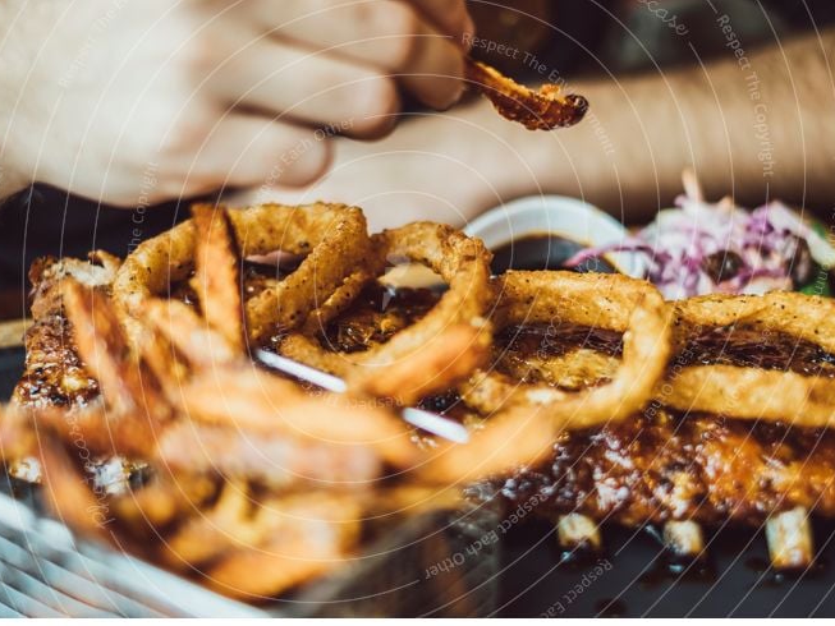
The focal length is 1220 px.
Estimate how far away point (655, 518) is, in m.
0.355
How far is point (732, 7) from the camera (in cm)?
38.9
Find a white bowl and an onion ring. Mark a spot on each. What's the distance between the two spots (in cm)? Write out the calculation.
White bowl: at (554, 224), depth ~ 41.3 cm
Onion ring: at (253, 236), depth ~ 39.3 cm
Offset in the image plane ~ 10.0 cm
Depth offset = 41.3 - 39.3 = 2.0 cm
Total distance = sqrt(offset in the image plane**2 + depth offset**2) = sqrt(10.0**2 + 2.0**2) = 10.2 cm
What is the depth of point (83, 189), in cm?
40.4
